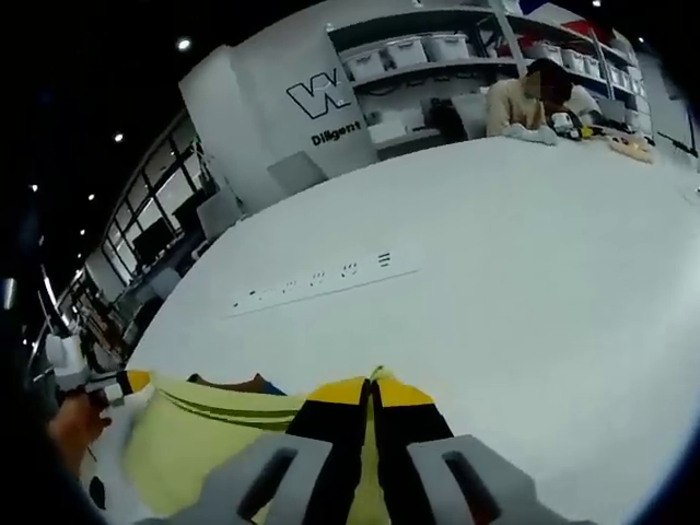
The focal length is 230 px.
Input: Estimate the camera's range to the cloth at (208, 438).
Output: The image puts the cloth at (208, 438) at a depth of 13.0 cm.
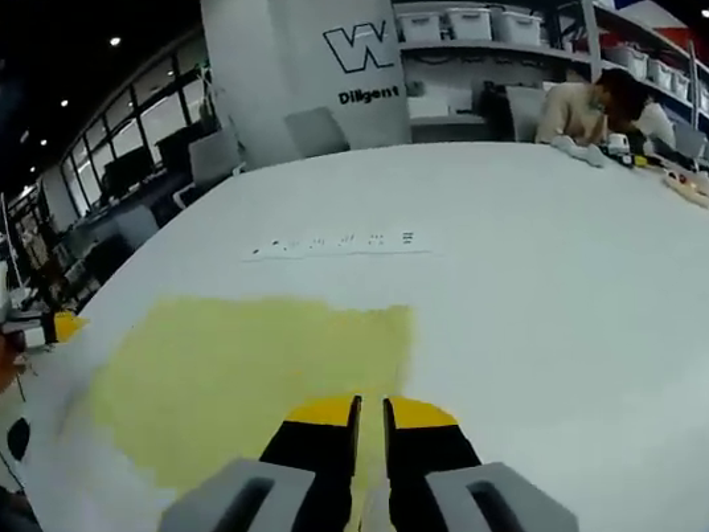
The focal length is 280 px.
Input: Estimate the camera's range to the garment at (254, 368).
Output: The image puts the garment at (254, 368) at a depth of 22.4 cm.
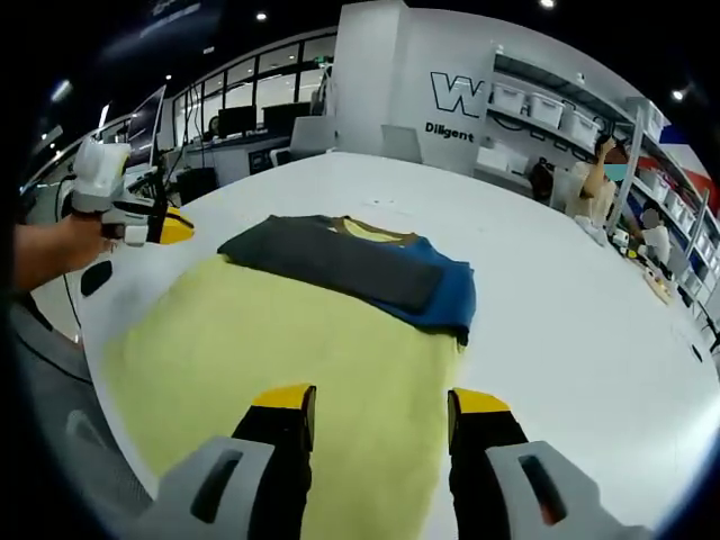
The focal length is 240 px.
Input: Estimate the camera's range to the garment at (360, 264).
Output: The image puts the garment at (360, 264) at a depth of 29.6 cm.
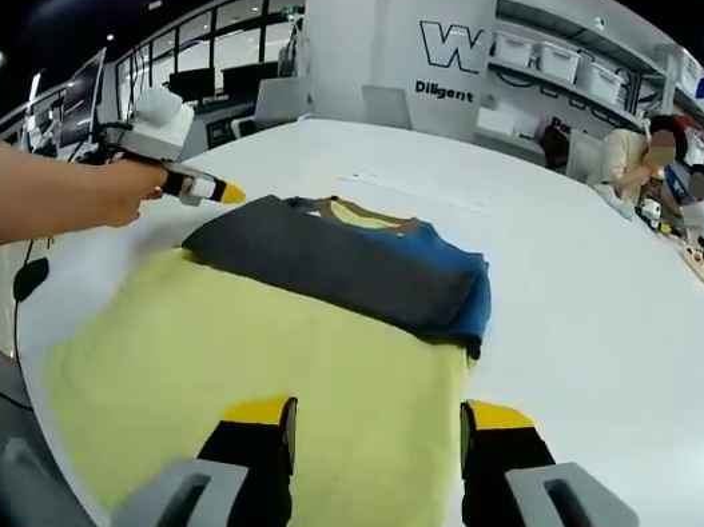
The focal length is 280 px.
Input: Estimate the camera's range to the white table at (593, 328).
Output: The image puts the white table at (593, 328) at a depth of 22.1 cm.
